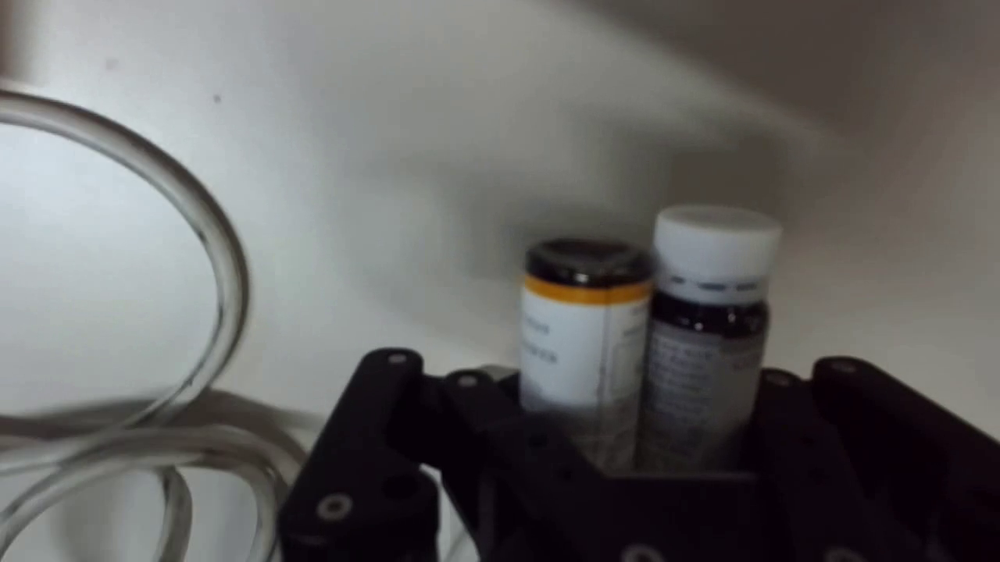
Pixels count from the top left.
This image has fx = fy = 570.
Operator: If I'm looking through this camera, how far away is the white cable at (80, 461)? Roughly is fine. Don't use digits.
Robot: seven inches
